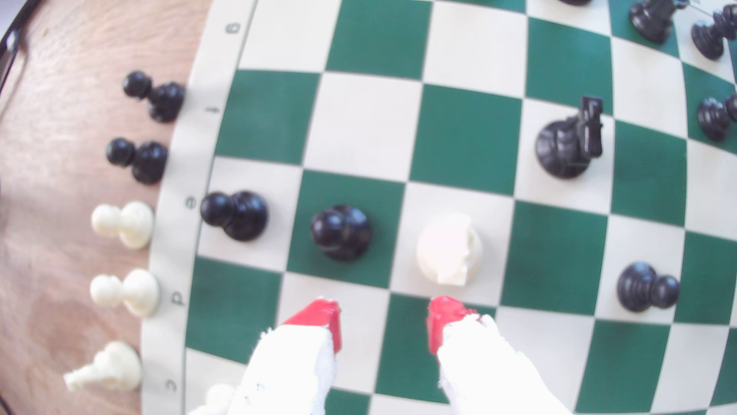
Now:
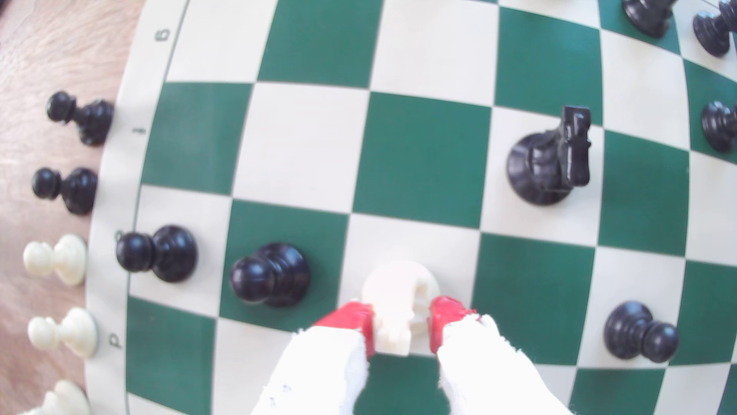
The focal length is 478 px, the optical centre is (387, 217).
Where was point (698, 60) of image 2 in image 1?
[694, 62]
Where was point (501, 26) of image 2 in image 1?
[530, 32]
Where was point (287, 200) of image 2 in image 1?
[352, 170]
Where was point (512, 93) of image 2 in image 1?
[539, 88]
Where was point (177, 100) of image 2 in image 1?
[249, 84]
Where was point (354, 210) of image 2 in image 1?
[410, 179]
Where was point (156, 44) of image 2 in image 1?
[227, 36]
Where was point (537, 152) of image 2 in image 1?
[560, 133]
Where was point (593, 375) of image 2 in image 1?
[608, 326]
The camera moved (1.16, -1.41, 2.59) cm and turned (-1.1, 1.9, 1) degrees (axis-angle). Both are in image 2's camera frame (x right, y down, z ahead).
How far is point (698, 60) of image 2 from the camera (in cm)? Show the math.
Match in image 1: (694, 62)
Lens distortion: too large to triangulate
Depth by eye ≈ 13.3 cm
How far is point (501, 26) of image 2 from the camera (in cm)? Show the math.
Match in image 1: (530, 32)
Lens distortion: too large to triangulate
Depth by eye ≈ 13.8 cm
